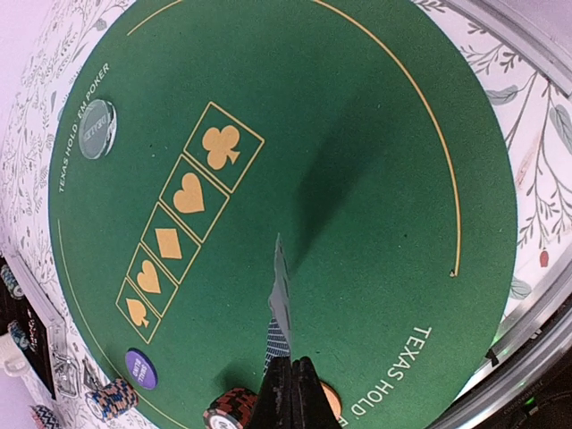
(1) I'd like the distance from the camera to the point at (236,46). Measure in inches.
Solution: Approx. 7.6in.
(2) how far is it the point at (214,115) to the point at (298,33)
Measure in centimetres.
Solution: Approx. 8.2cm.
